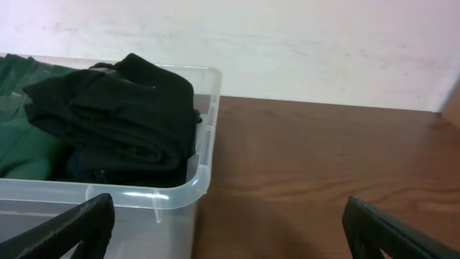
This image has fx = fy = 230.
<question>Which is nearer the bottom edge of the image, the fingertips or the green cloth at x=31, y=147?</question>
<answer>The fingertips are closer to the bottom edge than the green cloth at x=31, y=147.</answer>
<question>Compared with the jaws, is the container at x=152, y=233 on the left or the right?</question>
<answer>Hmm, left.</answer>
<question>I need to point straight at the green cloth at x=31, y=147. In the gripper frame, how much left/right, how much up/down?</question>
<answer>It's 16.3 cm left and 2.2 cm down in the gripper's frame.</answer>
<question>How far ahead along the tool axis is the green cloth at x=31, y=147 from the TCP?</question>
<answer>Around 9.4 cm to go.</answer>
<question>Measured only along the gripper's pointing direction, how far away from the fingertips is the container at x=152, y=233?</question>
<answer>The container at x=152, y=233: 7.4 cm.</answer>
